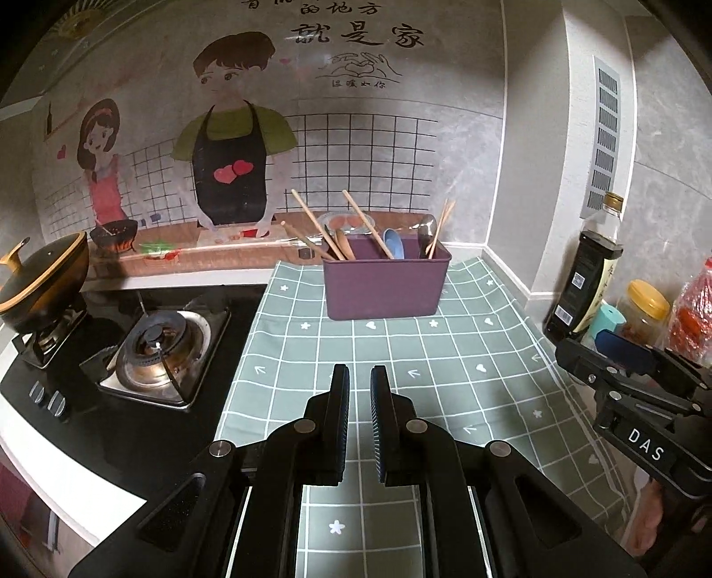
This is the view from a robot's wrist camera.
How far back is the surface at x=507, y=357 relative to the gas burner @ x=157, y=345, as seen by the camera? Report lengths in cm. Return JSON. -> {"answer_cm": 4.7}
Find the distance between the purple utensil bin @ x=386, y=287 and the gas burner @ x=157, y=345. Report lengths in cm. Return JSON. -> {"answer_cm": 35.0}
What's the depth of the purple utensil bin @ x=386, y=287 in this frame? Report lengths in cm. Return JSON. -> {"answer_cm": 39.9}
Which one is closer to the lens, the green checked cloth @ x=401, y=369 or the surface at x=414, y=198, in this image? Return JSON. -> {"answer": "green checked cloth @ x=401, y=369"}
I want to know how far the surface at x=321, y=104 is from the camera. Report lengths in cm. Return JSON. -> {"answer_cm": 39.5}
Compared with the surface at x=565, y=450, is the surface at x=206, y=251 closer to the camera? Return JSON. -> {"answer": false}
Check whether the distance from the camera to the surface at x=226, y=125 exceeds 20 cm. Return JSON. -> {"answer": true}
